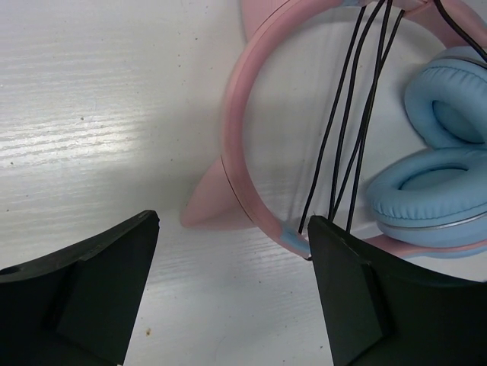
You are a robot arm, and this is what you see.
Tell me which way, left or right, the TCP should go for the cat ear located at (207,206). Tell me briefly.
Left, I think.
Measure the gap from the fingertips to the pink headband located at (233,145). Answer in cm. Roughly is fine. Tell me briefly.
Looks like 5 centimeters.
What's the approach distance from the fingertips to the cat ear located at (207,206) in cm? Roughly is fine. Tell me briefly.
Looks like 3 centimeters.
